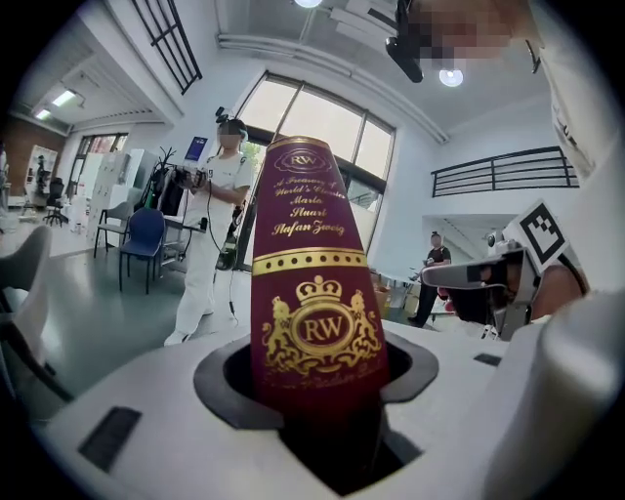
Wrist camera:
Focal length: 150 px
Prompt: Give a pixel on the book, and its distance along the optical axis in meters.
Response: (316, 292), 0.05 metres

